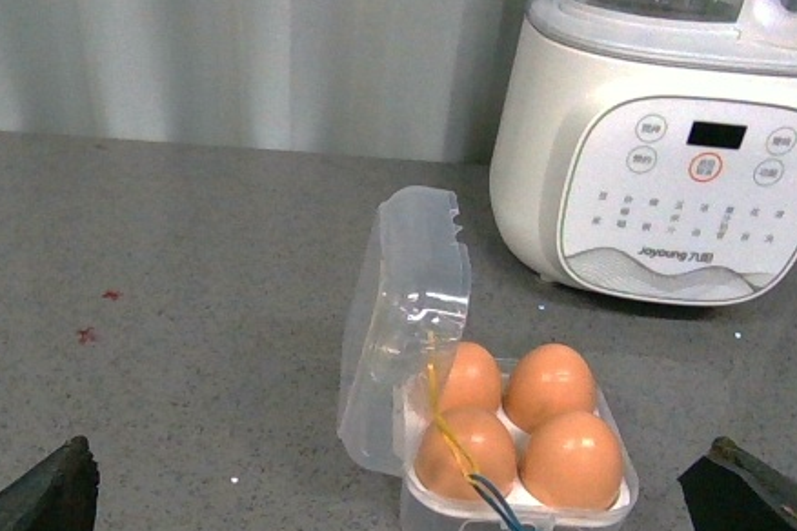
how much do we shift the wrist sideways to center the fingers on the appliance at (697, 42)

right 20.9 cm

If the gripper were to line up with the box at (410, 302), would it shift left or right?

right

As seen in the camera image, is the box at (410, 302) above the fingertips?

yes

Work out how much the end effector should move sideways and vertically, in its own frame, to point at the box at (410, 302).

right 2.0 cm and down 5.3 cm

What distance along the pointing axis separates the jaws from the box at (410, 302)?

approximately 14.1 cm

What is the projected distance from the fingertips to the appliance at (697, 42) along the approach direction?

approximately 36.7 cm

